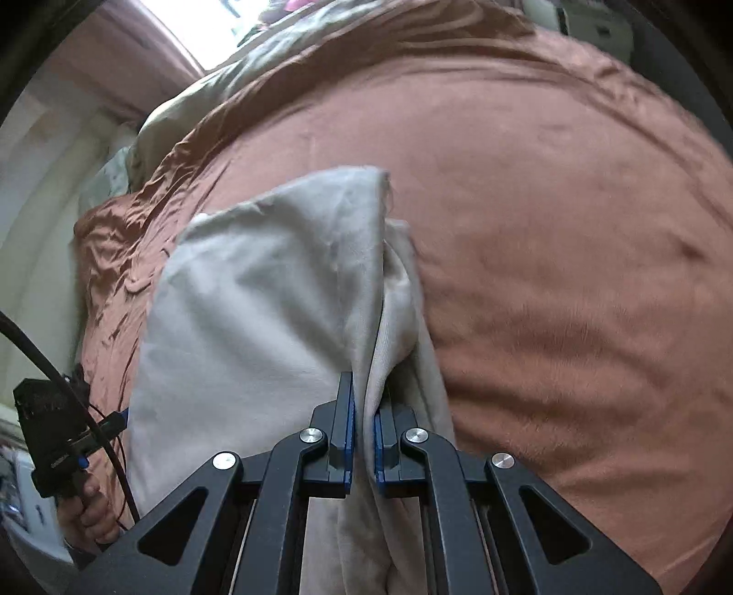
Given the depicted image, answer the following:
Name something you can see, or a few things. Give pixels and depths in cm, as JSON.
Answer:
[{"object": "bedspread", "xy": [549, 229], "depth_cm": 17.8}]

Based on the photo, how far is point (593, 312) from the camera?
140mm

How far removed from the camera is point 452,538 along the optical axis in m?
0.045

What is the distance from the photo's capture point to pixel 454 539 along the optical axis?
4.5 cm

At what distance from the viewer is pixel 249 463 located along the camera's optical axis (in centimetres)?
7.4

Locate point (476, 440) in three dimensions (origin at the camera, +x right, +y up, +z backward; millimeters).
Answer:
(68, -80, -149)

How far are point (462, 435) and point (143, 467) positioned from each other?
29.8cm

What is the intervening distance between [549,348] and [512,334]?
0.026 m

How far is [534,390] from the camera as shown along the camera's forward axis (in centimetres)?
14.2

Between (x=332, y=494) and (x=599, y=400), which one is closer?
(x=332, y=494)

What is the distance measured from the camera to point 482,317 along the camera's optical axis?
0.584ft

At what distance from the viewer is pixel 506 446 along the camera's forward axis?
139 mm

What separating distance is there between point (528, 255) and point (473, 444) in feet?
0.441

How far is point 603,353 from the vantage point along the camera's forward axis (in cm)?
12.8

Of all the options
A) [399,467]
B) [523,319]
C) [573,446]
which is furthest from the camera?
[523,319]

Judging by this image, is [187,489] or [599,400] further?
[599,400]

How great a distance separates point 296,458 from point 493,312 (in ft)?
0.497

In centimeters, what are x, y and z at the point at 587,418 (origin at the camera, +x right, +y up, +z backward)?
(13.1, -6.5, -12.1)
